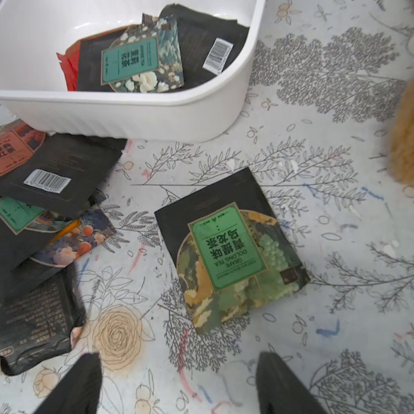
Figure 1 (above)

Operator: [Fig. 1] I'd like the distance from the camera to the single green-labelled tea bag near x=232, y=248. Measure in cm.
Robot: Roughly 18.8 cm
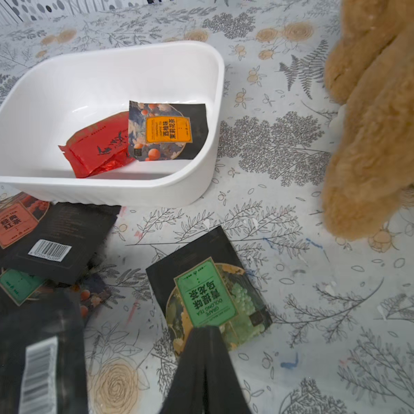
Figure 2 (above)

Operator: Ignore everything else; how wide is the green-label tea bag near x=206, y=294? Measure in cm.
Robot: Roughly 3.7 cm
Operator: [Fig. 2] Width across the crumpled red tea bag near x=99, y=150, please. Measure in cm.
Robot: Roughly 6.7 cm
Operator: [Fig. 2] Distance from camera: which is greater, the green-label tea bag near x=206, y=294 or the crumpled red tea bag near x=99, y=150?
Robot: The crumpled red tea bag
